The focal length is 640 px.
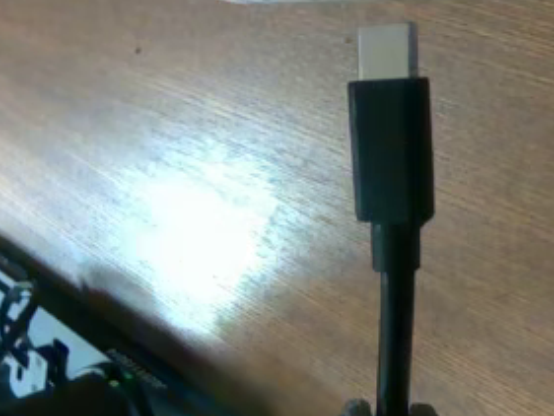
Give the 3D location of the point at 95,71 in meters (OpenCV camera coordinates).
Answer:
(-0.104, -0.081, 0.404)

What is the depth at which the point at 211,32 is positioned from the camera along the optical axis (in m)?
0.340

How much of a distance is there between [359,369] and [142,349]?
0.148m

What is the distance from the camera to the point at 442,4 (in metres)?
0.255

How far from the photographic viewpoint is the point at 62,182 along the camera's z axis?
1.432 ft

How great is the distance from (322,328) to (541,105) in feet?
0.488

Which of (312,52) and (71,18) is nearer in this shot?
(312,52)

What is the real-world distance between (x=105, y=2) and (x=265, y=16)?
12.2 cm

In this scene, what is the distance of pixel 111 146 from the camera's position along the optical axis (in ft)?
1.316

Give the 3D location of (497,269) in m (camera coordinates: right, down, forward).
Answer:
(0.090, 0.025, 0.250)

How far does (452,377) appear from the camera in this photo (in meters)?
0.269

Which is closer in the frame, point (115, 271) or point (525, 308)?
point (525, 308)

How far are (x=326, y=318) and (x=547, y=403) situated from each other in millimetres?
110

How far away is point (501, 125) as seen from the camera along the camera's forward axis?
0.243m

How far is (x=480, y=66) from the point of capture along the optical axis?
24.7 centimetres

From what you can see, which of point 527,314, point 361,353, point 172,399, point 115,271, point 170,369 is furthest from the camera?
point 115,271

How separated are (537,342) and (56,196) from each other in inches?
12.59

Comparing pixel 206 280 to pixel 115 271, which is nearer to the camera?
pixel 206 280

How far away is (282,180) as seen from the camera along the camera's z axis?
0.319 m

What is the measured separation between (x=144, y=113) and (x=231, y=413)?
17.3 centimetres

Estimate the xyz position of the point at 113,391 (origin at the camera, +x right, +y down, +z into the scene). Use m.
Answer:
(-0.083, 0.096, 0.358)

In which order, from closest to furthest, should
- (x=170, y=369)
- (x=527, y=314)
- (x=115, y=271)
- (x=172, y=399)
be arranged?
(x=527, y=314), (x=172, y=399), (x=170, y=369), (x=115, y=271)

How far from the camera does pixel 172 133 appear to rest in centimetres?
36.6
